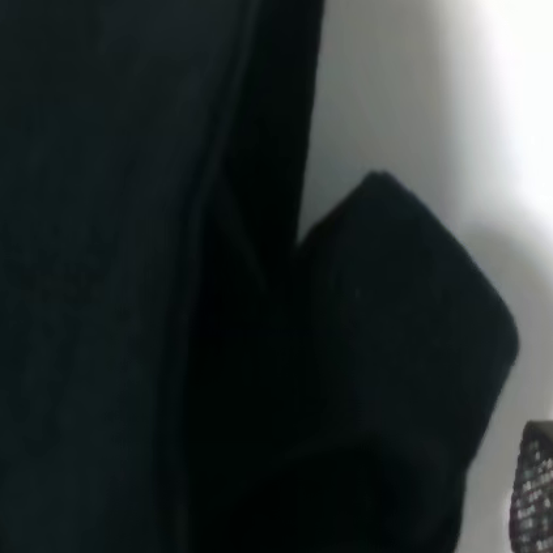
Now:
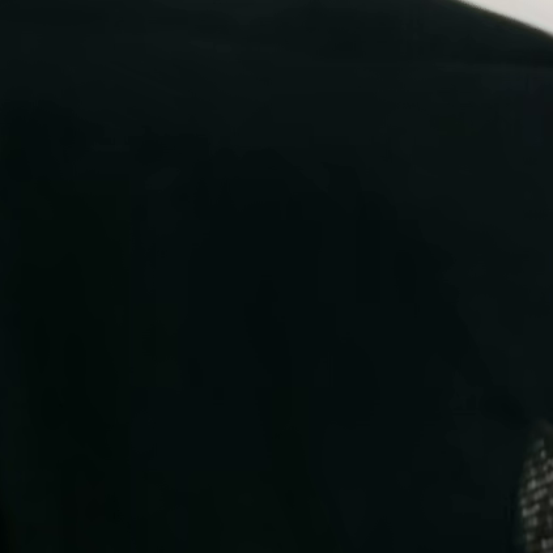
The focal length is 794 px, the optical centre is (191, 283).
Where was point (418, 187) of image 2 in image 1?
out of view
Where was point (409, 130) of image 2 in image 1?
out of view
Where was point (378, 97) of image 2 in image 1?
out of view
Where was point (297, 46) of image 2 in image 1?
out of view
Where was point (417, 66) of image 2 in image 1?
out of view
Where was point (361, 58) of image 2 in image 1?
out of view
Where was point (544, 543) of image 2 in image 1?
on the gripper
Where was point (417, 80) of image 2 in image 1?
out of view
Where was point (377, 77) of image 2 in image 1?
out of view
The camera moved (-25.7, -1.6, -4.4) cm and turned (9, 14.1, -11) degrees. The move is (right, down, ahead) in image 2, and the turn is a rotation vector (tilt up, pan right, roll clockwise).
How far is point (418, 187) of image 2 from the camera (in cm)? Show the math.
Match in image 1: out of view, so can't triangulate
Depth by eye ~ 20.3 cm
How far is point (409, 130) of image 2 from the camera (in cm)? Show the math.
Match in image 1: out of view, so can't triangulate
Depth by eye ~ 20.4 cm
